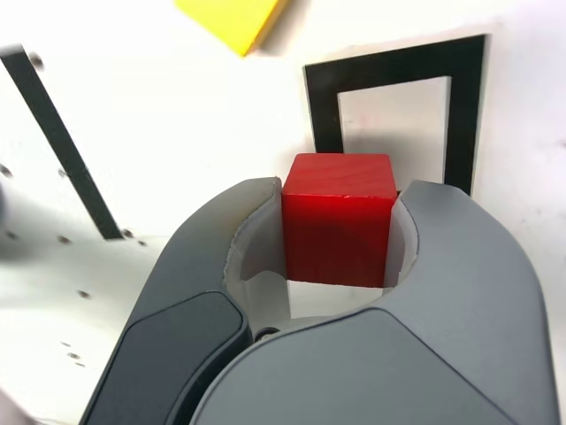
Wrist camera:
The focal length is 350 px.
nearer the camera? the spot at column 555, row 137 or the spot at column 55, row 376 Answer: the spot at column 555, row 137
which is nearer, the spot at column 224, row 30 or the spot at column 63, row 56 Answer: the spot at column 224, row 30
What depth would a depth sensor at the camera report for the spot at column 440, row 166? Answer: 0.220m
Estimate depth: the spot at column 312, row 77. Answer: 0.201m
Could you estimate how far the spot at column 414, row 113 is from the camera? Answer: 0.205m
